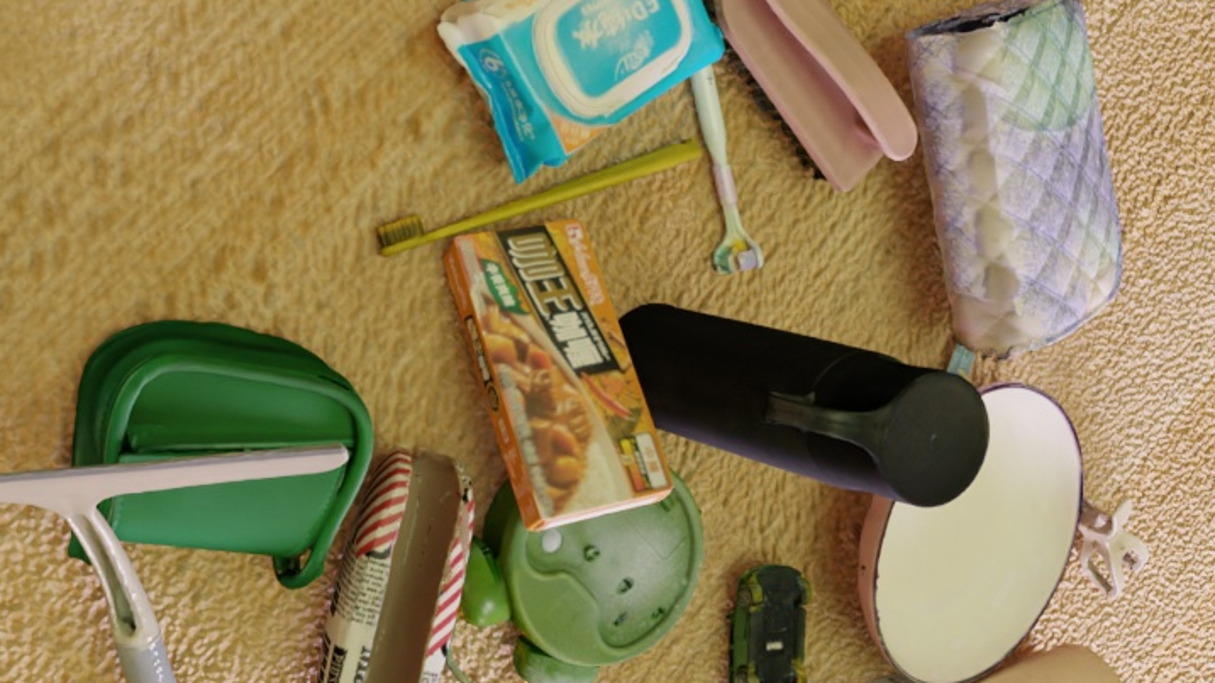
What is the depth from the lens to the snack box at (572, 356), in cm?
78.8
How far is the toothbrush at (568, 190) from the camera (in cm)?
81.4
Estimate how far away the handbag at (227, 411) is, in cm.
73.4
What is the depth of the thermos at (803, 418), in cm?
75.4
